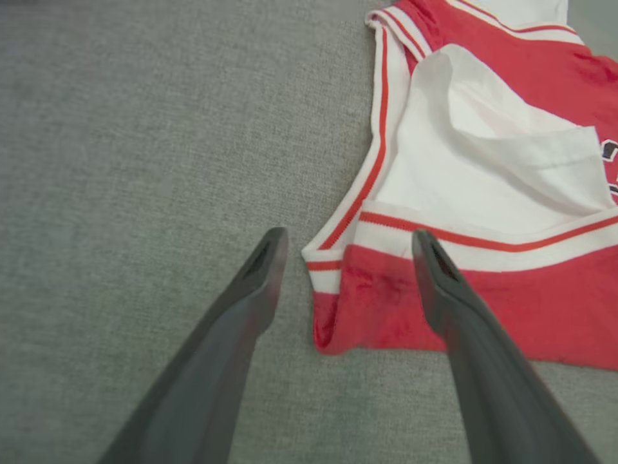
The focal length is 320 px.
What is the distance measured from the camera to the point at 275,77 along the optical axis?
14.9cm

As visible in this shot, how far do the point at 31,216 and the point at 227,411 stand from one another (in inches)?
3.94

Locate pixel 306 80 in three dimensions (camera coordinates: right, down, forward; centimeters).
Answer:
(-0.1, -7.5, 15.2)

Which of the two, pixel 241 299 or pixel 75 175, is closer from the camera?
pixel 241 299

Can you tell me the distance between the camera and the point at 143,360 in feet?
0.365

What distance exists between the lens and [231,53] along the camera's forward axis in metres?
0.148

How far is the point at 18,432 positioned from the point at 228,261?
8.2 centimetres

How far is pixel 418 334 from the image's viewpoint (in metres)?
0.126

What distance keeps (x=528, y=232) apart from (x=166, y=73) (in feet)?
0.610

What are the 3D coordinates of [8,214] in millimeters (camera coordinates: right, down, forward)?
(-103, -6, 111)

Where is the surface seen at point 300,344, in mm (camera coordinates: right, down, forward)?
(-3, 42, 121)

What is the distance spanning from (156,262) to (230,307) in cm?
5.7

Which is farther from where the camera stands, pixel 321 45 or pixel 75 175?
pixel 321 45

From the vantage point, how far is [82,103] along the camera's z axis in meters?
0.126

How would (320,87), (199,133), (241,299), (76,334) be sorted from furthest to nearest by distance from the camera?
(320,87)
(199,133)
(76,334)
(241,299)

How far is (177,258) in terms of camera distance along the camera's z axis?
0.119m

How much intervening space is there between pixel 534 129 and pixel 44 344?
0.241m

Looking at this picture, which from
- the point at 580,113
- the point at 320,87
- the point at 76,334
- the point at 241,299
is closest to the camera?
the point at 241,299

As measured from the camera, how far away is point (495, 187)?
0.150 m

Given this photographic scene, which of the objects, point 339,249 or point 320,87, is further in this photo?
point 320,87

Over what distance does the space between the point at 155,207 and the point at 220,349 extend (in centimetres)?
7.5

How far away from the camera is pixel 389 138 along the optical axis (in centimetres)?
14.5

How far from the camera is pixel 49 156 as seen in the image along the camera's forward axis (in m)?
0.118
